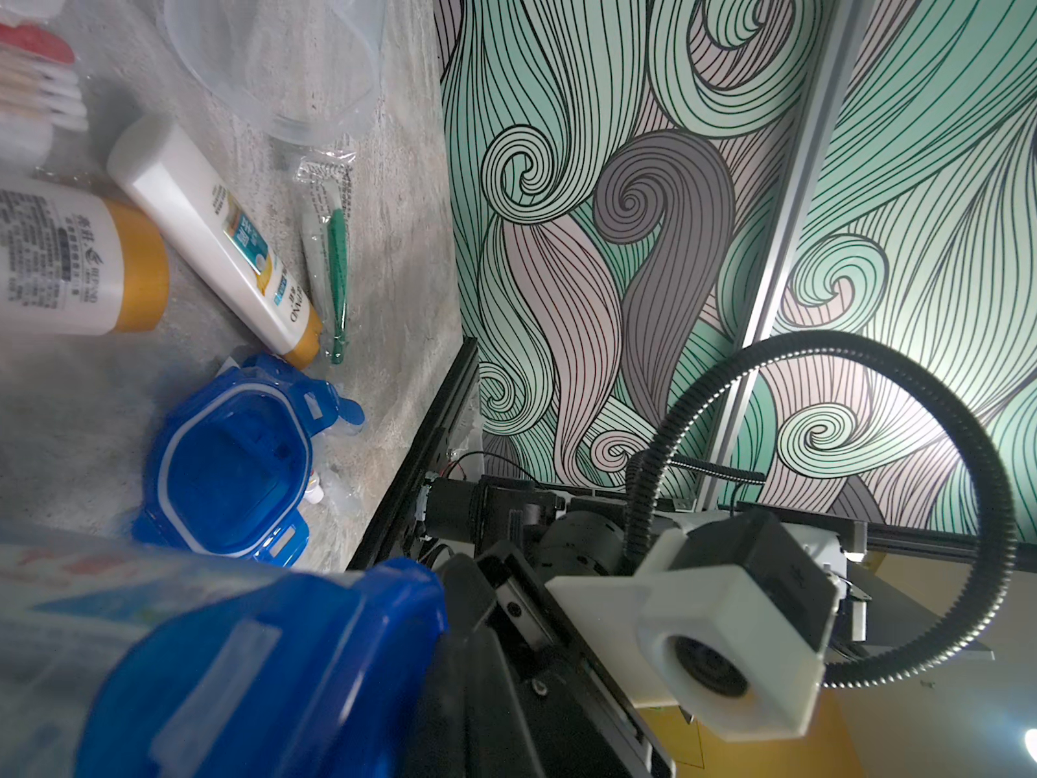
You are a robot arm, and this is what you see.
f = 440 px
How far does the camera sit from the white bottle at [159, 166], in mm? It's about 149 millimeters away.
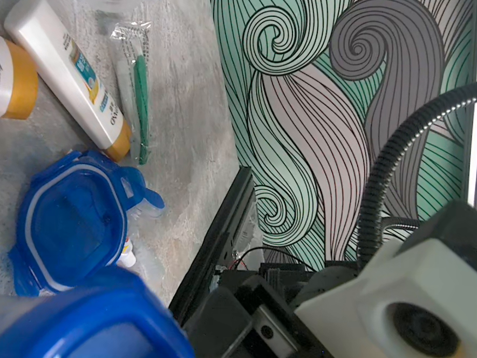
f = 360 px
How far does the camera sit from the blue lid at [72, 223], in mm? It's about 244 millimeters away.
